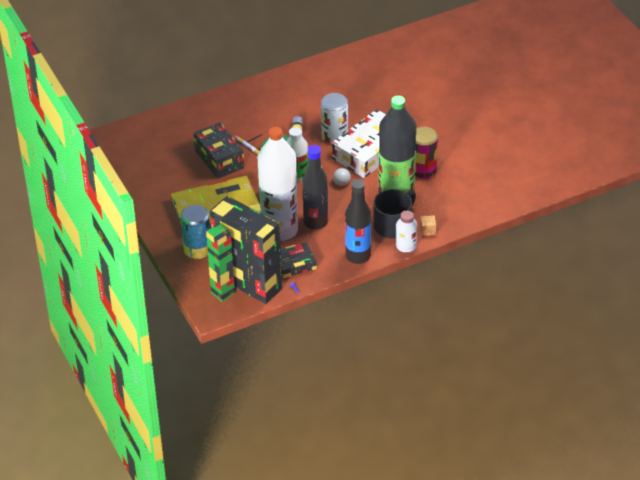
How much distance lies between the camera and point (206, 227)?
443.4 centimetres

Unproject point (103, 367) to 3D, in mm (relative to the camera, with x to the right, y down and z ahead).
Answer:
(-538, 317, 4733)

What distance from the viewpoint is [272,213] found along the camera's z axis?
176.00 inches

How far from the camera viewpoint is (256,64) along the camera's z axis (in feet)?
19.852

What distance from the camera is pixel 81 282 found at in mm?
4626

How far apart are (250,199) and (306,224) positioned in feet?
0.506

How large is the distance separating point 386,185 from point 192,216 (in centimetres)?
48.1

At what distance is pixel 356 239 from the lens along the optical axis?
441.8 cm

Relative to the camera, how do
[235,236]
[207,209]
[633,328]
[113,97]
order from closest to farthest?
[235,236], [207,209], [633,328], [113,97]

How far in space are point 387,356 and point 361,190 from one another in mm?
947

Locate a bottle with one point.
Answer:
(406, 232)

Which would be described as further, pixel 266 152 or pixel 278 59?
pixel 278 59

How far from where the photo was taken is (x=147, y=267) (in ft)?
17.787

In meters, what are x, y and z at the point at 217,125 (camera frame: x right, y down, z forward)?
(-0.255, -0.285, 4.733)

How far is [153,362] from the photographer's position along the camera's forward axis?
516.7 cm

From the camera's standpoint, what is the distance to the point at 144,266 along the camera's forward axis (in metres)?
5.425

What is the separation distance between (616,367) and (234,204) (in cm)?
135.5
